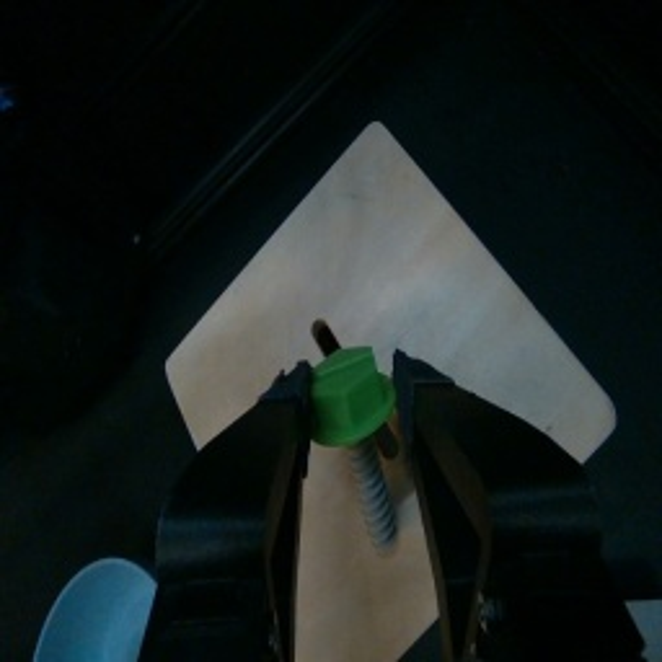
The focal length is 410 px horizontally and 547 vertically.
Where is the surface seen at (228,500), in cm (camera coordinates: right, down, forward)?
(-1.9, 2.4, 7.4)

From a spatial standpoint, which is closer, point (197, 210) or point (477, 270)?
point (477, 270)

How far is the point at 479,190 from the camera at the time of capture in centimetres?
29.3

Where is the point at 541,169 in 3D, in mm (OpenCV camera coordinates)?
(146, -84, 282)

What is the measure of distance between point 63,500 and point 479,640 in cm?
38.3

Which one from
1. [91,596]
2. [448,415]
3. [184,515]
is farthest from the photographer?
[91,596]

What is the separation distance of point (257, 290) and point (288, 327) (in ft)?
0.080

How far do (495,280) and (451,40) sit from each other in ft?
0.729

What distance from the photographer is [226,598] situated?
70mm

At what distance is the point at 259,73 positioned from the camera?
0.384 m

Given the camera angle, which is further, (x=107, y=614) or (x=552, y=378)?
(x=107, y=614)

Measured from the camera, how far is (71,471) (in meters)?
0.354

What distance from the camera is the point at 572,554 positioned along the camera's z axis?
72 millimetres

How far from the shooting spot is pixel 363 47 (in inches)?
13.90

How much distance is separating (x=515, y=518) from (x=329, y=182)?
6.79 inches

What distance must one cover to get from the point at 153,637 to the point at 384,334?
0.462 ft

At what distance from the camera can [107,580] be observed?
10.95 inches

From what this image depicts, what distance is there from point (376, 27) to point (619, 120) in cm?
19.8

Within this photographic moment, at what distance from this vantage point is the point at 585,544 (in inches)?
2.81

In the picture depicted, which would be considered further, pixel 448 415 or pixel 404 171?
pixel 404 171

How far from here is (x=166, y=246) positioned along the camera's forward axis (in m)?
0.379

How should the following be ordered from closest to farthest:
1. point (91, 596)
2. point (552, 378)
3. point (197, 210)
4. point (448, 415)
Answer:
point (448, 415)
point (552, 378)
point (91, 596)
point (197, 210)

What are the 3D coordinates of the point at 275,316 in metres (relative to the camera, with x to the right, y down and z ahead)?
(-0.030, -0.005, 0.210)
